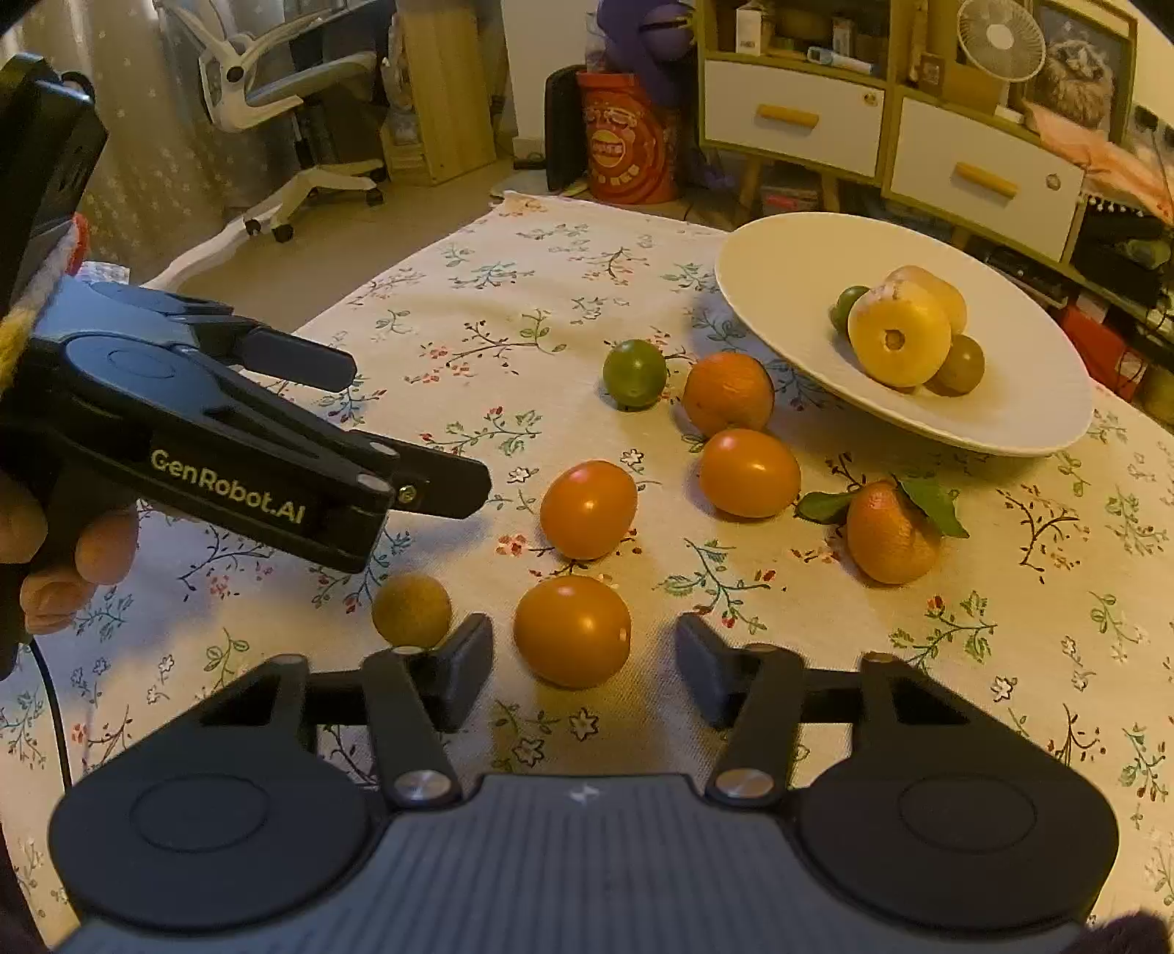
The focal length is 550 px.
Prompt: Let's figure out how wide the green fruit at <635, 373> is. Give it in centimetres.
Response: 2.9

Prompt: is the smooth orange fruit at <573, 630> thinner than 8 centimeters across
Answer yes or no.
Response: yes

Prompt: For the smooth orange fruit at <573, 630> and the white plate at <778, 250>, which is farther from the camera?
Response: white plate

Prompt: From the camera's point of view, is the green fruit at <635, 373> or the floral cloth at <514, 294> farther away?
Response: floral cloth

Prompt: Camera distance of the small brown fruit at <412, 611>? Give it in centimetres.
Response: 16.3

